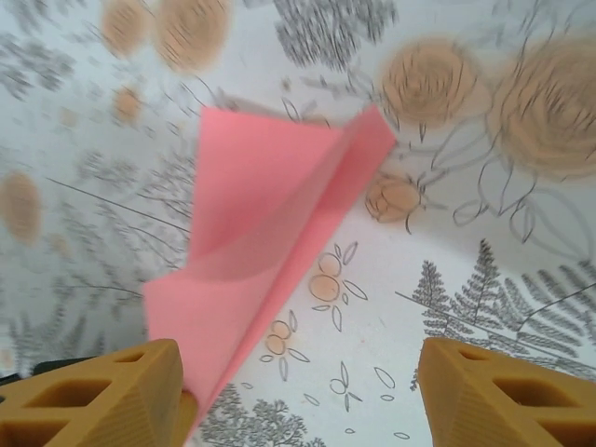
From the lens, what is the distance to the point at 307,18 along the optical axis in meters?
0.135

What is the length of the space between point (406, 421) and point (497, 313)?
0.181 feet

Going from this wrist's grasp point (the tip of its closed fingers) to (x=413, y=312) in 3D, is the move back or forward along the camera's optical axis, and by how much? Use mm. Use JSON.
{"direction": "forward", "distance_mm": 39}

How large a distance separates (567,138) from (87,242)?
22.9cm

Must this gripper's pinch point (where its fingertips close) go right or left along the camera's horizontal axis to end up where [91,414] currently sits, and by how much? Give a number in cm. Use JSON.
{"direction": "left", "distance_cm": 3.5}

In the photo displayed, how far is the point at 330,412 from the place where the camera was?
6.03 inches

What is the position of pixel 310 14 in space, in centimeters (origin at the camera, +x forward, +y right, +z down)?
(13.5, 0.4, -7.7)

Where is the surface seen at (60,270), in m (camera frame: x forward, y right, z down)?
(0.226, -0.148, 0.030)

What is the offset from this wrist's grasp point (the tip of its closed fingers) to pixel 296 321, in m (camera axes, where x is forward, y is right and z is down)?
(0.061, -0.002, 0.008)

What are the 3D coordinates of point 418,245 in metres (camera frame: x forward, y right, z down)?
(0.128, 0.042, 0.008)

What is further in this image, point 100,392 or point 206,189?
point 206,189

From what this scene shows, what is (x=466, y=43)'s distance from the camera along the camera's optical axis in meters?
0.114

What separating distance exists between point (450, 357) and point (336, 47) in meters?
0.108

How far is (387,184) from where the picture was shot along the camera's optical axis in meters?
0.130

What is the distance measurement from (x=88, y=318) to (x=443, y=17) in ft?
0.776

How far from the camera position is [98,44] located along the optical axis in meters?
0.185

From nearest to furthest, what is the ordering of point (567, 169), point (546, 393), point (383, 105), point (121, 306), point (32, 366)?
point (546, 393), point (567, 169), point (383, 105), point (121, 306), point (32, 366)

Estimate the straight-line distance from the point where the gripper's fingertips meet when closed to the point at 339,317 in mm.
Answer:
54

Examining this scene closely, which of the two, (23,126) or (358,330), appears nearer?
(358,330)

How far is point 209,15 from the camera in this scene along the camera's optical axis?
0.505ft

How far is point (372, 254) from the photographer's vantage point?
136 mm

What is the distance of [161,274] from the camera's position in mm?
186

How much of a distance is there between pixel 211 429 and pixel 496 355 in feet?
0.517

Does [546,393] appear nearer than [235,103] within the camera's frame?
Yes

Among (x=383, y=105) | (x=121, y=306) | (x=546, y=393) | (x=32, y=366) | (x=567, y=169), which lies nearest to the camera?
(x=546, y=393)

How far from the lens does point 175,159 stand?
0.172 meters

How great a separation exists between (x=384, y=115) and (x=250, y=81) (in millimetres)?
57
